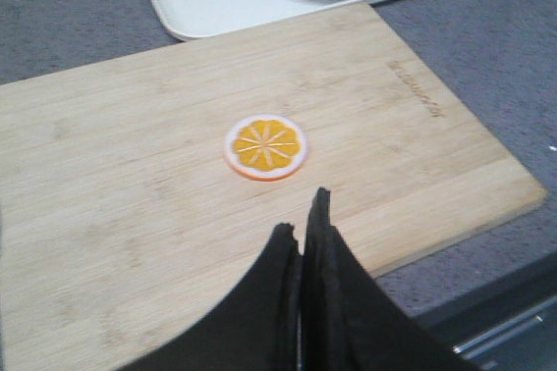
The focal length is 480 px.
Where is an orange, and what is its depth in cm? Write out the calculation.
Location: (264, 144)
Opposite edges: (225, 147), (306, 147)
Apparent span = 306 - 225 = 81 px
Actual span ≈ 5.6 cm
Depth = focal length × actual span / apparent span = 480 × 5.6 / 81 = 33.2 cm
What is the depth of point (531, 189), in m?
0.321
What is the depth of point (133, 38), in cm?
42.8
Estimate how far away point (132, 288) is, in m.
0.266
